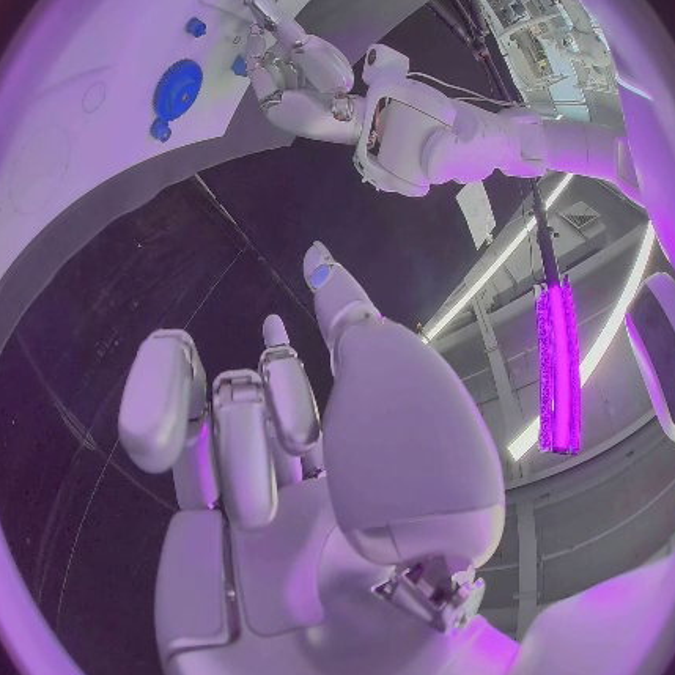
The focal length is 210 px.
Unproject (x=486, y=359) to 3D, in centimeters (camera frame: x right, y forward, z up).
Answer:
(193.4, 233.9, -21.0)

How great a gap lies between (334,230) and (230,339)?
0.577 metres

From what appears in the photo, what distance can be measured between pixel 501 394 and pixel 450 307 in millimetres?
965

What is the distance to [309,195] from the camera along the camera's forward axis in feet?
2.751

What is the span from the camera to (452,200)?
3.146 ft

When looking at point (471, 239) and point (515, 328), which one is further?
point (515, 328)

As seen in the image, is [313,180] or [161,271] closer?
[161,271]

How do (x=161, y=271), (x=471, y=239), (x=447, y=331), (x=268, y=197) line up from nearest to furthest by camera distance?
1. (x=161, y=271)
2. (x=268, y=197)
3. (x=471, y=239)
4. (x=447, y=331)

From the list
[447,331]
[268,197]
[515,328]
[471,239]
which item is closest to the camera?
[268,197]

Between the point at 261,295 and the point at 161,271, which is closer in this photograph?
the point at 161,271

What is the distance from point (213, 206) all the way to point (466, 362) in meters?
2.952

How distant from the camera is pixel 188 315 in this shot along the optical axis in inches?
24.91

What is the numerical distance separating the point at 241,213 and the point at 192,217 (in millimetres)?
208

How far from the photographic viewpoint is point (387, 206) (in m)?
0.921

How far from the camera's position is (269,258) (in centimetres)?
90.2

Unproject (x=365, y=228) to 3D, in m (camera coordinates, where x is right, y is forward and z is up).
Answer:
(0.131, 0.940, 0.407)

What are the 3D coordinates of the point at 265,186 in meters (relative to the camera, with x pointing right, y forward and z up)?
(-0.303, 0.784, 0.511)

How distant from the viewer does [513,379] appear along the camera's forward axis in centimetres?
221.7

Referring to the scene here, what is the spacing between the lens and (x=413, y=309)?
3.735 ft

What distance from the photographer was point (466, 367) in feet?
8.181

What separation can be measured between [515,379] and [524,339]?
452 millimetres

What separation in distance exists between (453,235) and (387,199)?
433mm

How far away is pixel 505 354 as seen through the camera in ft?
7.247
